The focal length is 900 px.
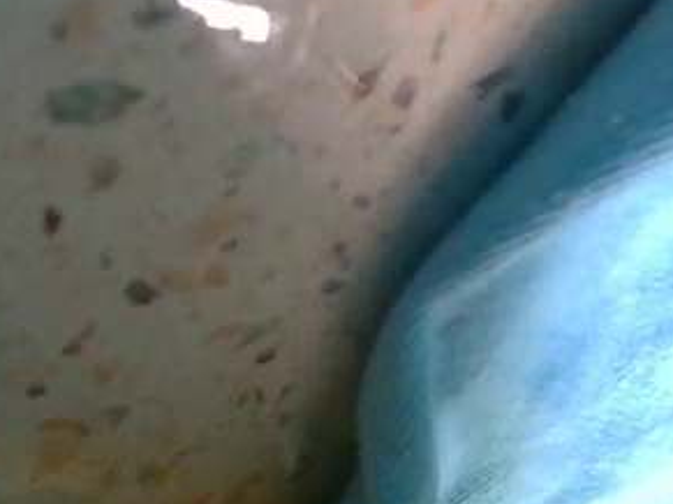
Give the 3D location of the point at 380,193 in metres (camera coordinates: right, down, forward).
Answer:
(0.003, -0.004, 0.060)

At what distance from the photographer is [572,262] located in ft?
0.245

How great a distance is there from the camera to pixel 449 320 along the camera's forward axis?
0.071 m

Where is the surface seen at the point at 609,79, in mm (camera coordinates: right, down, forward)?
(18, -12, 61)

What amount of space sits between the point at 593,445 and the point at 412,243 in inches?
1.79

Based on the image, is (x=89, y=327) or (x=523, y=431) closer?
(x=89, y=327)

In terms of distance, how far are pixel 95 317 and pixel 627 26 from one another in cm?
4.1

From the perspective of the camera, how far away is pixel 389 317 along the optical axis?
6.9 centimetres

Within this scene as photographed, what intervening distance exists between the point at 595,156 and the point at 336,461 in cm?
3.7

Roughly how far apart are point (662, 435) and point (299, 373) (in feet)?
0.193

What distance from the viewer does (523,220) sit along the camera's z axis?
2.49 inches

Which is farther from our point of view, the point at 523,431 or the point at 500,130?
the point at 523,431

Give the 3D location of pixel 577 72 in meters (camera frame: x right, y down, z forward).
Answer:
(0.017, -0.012, 0.063)

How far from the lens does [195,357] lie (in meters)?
0.061

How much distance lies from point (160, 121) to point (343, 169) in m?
0.014

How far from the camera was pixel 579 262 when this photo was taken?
75mm

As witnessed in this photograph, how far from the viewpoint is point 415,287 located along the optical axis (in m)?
0.067

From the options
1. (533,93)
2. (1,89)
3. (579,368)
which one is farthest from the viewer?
(579,368)

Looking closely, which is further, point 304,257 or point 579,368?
point 579,368

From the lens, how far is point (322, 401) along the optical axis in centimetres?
7.4

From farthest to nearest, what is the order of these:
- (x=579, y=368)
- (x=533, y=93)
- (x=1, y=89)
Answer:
(x=579, y=368)
(x=533, y=93)
(x=1, y=89)

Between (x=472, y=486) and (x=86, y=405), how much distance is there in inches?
1.82

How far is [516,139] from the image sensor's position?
0.064 metres
